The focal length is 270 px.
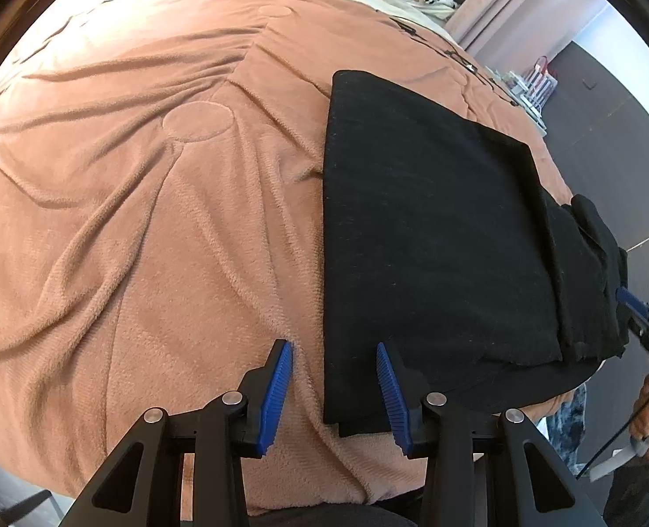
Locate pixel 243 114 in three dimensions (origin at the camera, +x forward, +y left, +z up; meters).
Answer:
(0.173, 0.060, 0.110)

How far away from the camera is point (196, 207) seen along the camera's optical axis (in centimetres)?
13.2

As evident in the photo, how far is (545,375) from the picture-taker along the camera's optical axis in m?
0.15

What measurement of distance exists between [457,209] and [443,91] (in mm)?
327

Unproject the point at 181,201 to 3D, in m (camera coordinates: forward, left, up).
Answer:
(0.130, 0.077, 0.034)

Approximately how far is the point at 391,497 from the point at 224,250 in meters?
0.17

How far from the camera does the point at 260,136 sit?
0.17 metres

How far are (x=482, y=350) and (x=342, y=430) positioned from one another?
8.8 centimetres

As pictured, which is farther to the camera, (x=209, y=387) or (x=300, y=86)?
(x=300, y=86)

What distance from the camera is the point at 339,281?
0.417 feet

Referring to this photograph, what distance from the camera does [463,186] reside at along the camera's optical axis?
19.7cm

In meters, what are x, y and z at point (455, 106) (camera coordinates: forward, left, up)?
(0.356, -0.213, 0.263)

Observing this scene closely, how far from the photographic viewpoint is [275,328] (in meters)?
0.12

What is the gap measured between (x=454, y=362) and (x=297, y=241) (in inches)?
4.18

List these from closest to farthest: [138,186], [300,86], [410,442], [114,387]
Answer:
1. [410,442]
2. [114,387]
3. [138,186]
4. [300,86]

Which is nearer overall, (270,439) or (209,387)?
(270,439)

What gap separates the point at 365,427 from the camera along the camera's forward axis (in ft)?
0.36

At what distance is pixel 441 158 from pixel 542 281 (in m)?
0.14

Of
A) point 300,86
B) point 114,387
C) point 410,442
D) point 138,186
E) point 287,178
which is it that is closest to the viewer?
point 410,442

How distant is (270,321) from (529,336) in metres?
0.17

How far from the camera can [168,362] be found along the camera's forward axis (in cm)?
9.9

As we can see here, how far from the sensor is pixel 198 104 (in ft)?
0.54

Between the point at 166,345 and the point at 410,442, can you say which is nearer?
the point at 410,442
